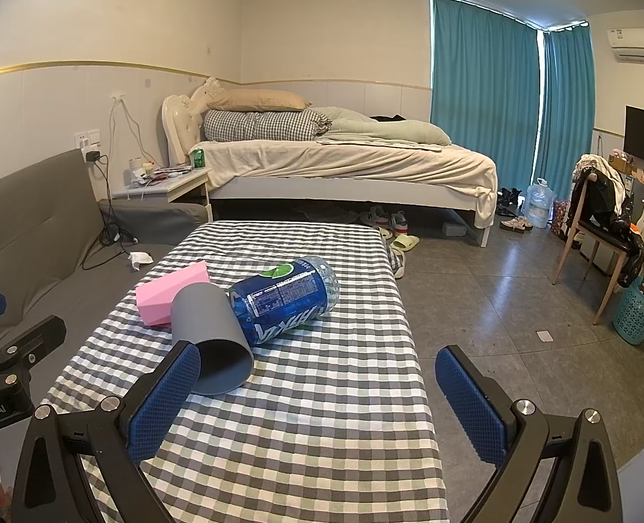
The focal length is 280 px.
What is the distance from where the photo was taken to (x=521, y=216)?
2.228 metres

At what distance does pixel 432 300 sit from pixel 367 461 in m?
1.146

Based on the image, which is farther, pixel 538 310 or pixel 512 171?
pixel 512 171

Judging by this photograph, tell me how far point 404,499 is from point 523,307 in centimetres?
138.6

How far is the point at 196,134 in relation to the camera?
67.82 inches

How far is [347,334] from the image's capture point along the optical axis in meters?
0.313

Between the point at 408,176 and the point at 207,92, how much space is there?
1.717 metres

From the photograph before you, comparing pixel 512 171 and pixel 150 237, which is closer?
pixel 150 237

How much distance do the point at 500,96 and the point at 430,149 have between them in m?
2.222

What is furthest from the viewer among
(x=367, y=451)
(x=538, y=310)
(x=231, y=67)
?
(x=231, y=67)

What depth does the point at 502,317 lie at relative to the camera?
3.608 feet

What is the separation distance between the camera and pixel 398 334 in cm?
31.1

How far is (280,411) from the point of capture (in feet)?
0.727

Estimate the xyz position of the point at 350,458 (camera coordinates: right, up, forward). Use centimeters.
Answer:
(2.3, -15.3, 18.2)

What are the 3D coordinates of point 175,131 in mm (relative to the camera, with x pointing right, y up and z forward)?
(-942, 846, 1516)

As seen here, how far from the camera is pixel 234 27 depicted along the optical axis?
2199 millimetres

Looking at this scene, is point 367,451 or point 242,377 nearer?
point 367,451

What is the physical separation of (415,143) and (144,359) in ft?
7.032

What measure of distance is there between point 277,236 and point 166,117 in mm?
1512

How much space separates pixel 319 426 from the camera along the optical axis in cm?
20.8

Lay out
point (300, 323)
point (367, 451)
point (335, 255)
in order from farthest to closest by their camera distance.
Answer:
1. point (335, 255)
2. point (300, 323)
3. point (367, 451)

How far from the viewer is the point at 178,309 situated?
0.241 m

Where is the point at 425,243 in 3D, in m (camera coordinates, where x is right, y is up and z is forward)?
(0.676, 0.120, 1.763)
